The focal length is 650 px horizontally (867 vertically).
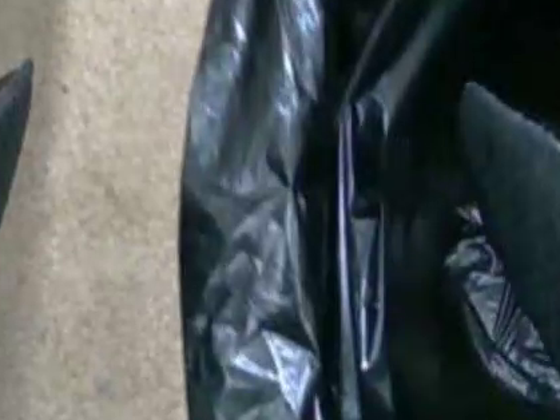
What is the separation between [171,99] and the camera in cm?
42.5

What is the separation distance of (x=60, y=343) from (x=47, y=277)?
33 mm

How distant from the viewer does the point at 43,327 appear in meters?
0.406

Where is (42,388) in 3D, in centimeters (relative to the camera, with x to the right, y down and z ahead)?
(-14.8, 8.3, 39.9)

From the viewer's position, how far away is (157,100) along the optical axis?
1.398ft

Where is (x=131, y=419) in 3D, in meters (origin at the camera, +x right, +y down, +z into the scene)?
(-0.089, 0.092, 0.390)

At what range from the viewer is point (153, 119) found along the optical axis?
424 millimetres

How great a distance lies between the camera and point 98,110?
0.430 metres

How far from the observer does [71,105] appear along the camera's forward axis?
1.421 ft

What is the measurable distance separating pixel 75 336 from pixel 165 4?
177 millimetres

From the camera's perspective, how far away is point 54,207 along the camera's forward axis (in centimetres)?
42.1

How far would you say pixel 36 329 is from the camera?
406 mm

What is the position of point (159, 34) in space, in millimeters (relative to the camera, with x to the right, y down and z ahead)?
(-83, -91, 435)

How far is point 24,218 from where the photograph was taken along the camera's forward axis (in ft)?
1.383
